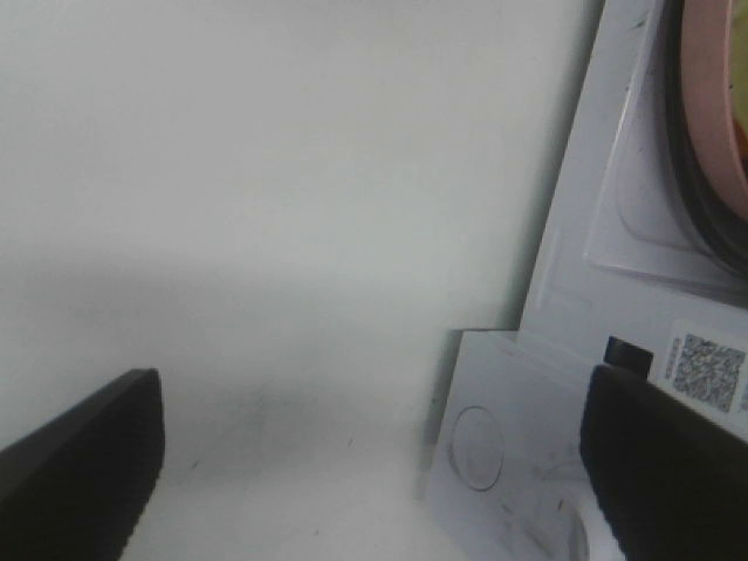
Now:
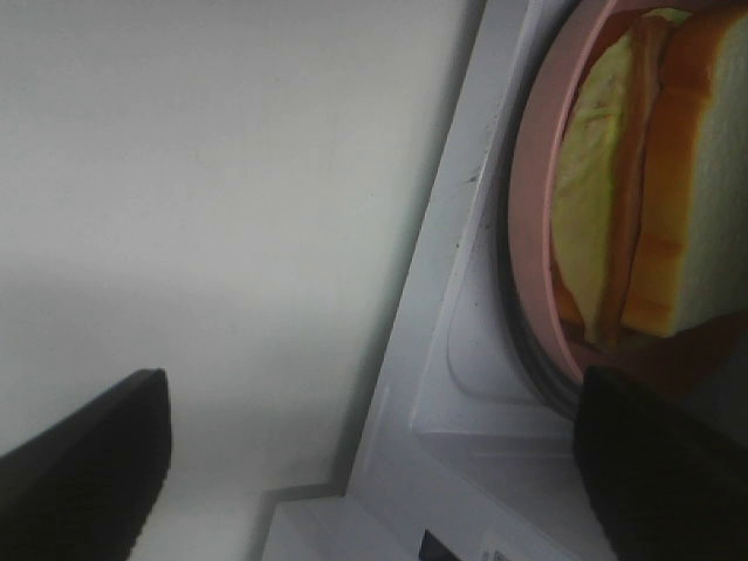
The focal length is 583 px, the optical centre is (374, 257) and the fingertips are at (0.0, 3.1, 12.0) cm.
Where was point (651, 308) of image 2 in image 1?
out of view
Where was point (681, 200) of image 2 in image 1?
out of view
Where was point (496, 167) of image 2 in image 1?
[664, 10]
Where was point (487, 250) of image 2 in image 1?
[651, 97]
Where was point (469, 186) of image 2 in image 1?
[637, 32]
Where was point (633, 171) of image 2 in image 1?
out of view
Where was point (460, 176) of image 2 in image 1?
[628, 22]
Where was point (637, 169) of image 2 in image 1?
out of view
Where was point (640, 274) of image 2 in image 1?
out of view
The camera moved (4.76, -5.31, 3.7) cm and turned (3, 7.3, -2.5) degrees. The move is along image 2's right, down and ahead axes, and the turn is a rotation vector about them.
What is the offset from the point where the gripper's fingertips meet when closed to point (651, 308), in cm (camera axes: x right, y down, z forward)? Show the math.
In image 1: out of view, so can't triangulate
Estimated depth ≈ 26.2 cm
Right of the camera = (x - centre x) × depth / focal length = (651 - 374) × 26.2 / 583 = 12.4 cm
Down from the camera = (y - centre y) × depth / focal length = (308 - 257) × 26.2 / 583 = 2.3 cm
Offset = (right, down, depth) - fingertips = (12.4, 2.3, 26.2) - (0.0, 3.1, 12.0) = (12.4, -0.8, 14.2) cm
Between the fingers? no
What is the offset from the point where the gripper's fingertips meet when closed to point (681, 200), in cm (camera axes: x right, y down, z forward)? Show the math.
In image 1: out of view, so can't triangulate
Estimated depth ≈ 25.2 cm
Right of the camera ≈ 13.1 cm
Down from the camera ≈ -2.4 cm
Offset = (right, down, depth) - fingertips = (13.1, -2.4, 25.2) - (0.0, 3.1, 12.0) = (13.1, -5.5, 13.2) cm
Between the fingers? no
